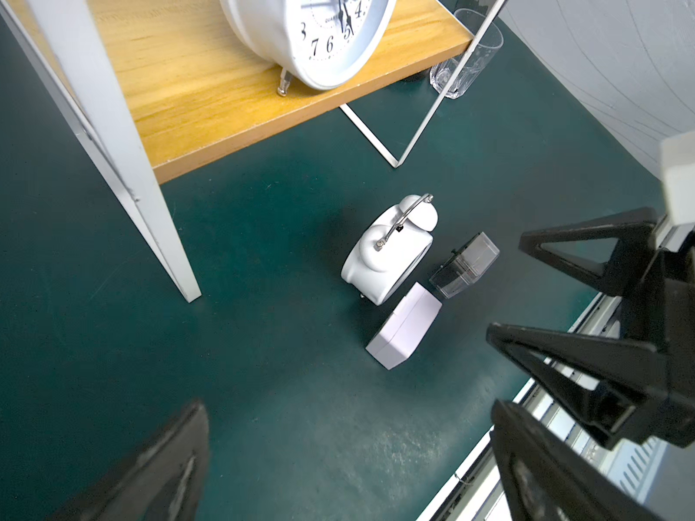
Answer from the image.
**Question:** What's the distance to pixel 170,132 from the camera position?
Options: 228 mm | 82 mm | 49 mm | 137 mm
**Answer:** 137 mm

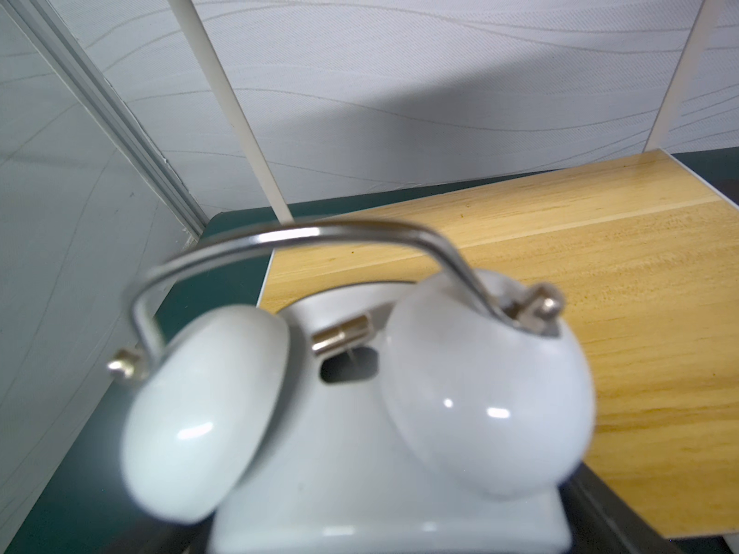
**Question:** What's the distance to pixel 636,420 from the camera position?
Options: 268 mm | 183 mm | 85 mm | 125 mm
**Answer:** 125 mm

